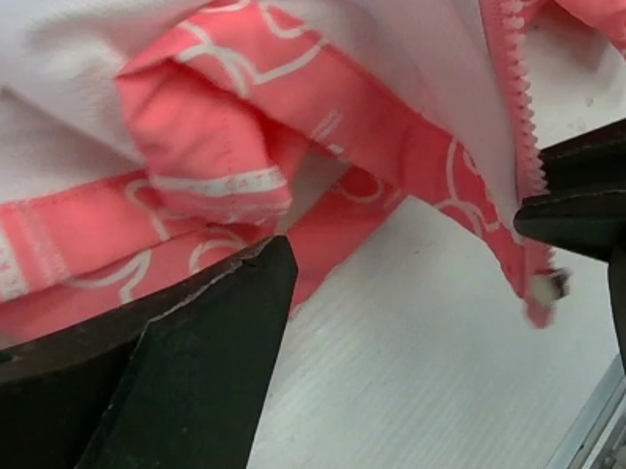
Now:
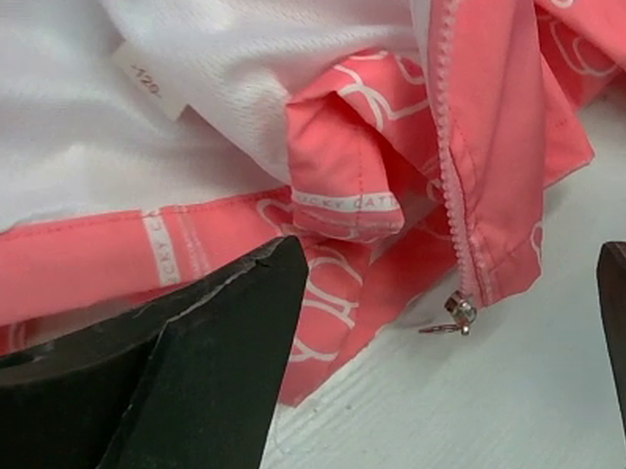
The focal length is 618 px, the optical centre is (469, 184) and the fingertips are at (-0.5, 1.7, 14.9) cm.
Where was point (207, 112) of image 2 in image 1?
[25, 89]
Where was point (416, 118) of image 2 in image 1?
[295, 78]
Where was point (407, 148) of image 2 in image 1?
[287, 113]
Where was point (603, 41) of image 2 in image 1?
out of view
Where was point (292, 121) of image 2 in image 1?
[127, 97]
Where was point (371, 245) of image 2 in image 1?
[264, 224]
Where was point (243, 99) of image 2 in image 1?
[64, 70]
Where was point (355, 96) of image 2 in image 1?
[202, 60]
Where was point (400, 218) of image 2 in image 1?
[286, 197]
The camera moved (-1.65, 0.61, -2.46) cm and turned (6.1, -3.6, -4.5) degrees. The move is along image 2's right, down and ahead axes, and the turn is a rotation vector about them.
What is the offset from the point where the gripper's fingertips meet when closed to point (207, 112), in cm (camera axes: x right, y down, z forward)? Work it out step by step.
Same point in image 1: (25, 89)
Lens distortion: small
With the camera's turn undone = (25, 89) rotated by (-6.1, 3.6, 4.5) degrees = (92, 127)
Parallax in x = 92 - 207 = -115 px
Pixels from centre = 92 - 469 = -377 px
Depth = (focal length × move right - pixels from centre × move ahead) / parallax = (618 × (-1.65) - (-377) × (-2.46)) / (-115) = (-1019.7 - 927.42) / (-115) = -1947.12 / (-115) = 16.9 cm
Right of the camera = (x - centre x) × depth / focal length = (207 - 469) × 16.9 / 618 = -7.2 cm
Down from the camera = (y - centre y) × depth / focal length = (112 - 184) × 16.9 / 618 = -2.0 cm
Offset = (right, down, depth) - fingertips = (-7.2, -2.0, 16.9) - (-0.5, 1.7, 14.9) = (-6.7, -3.7, 2.0) cm
If I closed now, would that point be between the fingertips? no
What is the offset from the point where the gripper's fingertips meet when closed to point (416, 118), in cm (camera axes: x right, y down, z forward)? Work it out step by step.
Same point in image 1: (295, 78)
Lens distortion: small
With the camera's turn undone = (295, 78) rotated by (-6.1, 3.6, 4.5) degrees = (344, 134)
Parallax in x = 344 - 416 = -72 px
Pixels from centre = 344 - 469 = -125 px
Depth = (focal length × move right - pixels from centre × move ahead) / parallax = (618 × (-1.65) - (-125) × (-2.46)) / (-72) = (-1019.7 - 307.5) / (-72) = -1327.2 / (-72) = 18.4 cm
Right of the camera = (x - centre x) × depth / focal length = (416 - 469) × 18.4 / 618 = -1.6 cm
Down from the camera = (y - centre y) × depth / focal length = (118 - 184) × 18.4 / 618 = -2.0 cm
Offset = (right, down, depth) - fingertips = (-1.6, -2.0, 18.4) - (-0.5, 1.7, 14.9) = (-1.1, -3.7, 3.5) cm
If I closed now, would that point be between the fingertips? no
